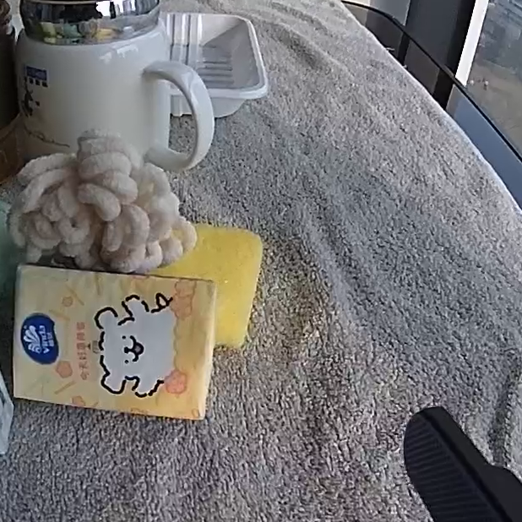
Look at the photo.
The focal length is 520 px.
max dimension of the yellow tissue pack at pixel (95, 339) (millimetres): 73
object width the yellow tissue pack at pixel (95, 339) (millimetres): 50
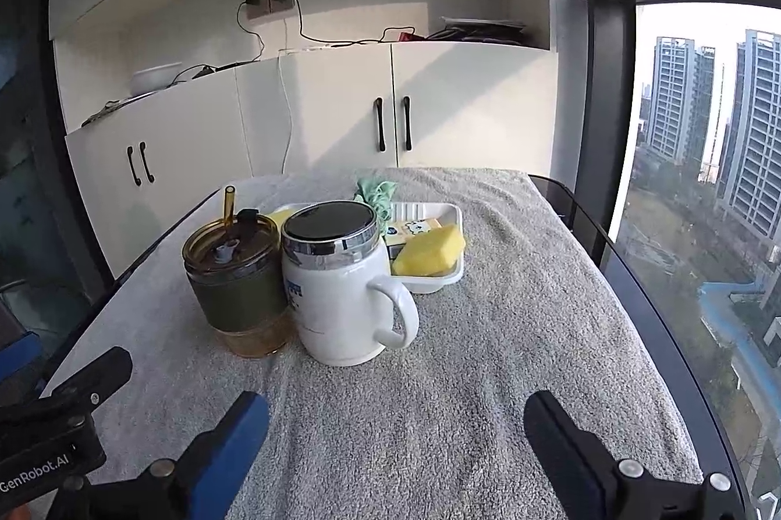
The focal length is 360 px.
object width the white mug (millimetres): 82
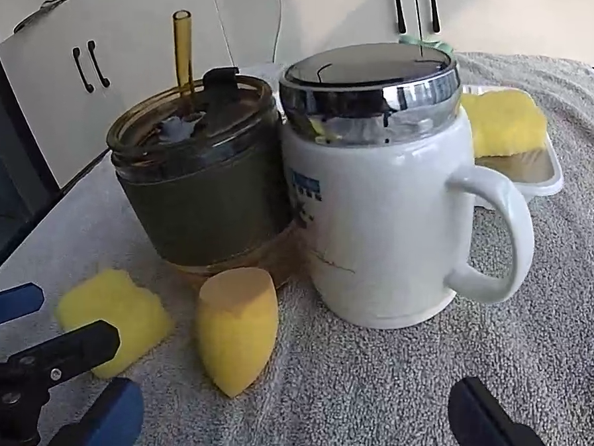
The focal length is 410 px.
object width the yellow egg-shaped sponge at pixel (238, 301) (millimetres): 36
